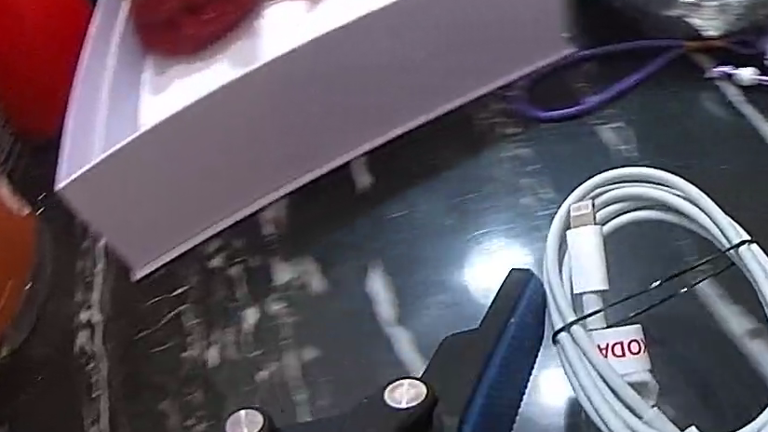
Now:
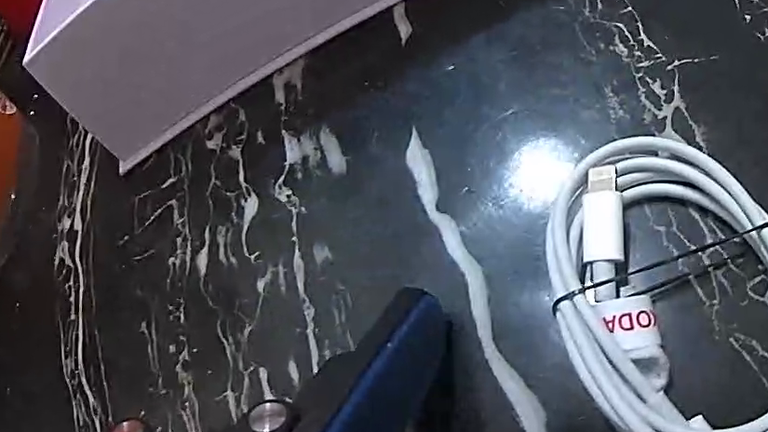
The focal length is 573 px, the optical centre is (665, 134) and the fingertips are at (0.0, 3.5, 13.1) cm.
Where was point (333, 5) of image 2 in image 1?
[308, 155]
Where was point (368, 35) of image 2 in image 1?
[335, 182]
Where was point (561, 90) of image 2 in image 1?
[487, 232]
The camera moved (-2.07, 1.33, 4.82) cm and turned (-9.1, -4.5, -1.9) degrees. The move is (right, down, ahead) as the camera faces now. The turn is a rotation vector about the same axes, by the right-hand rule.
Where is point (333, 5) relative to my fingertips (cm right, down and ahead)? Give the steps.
In image 1: (308, 155)
Lens distortion: too large to triangulate
Depth by eye: about 15.1 cm
Right of the camera: about -10.2 cm
Down from the camera: about -4.0 cm
Offset = (right, down, depth) - fingertips = (-10.2, -4.0, 15.1) - (0.0, 3.5, 13.1) = (-10.2, -7.5, 2.0) cm
Would the fingertips close on that exact spot? no
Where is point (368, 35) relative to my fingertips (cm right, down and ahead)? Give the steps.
In image 1: (335, 182)
Lens distortion: too large to triangulate
Depth by eye: about 15.9 cm
Right of the camera: about -9.2 cm
Down from the camera: about -3.1 cm
Offset = (right, down, depth) - fingertips = (-9.2, -3.1, 15.9) - (0.0, 3.5, 13.1) = (-9.2, -6.6, 2.8) cm
Would the fingertips close on that exact spot? no
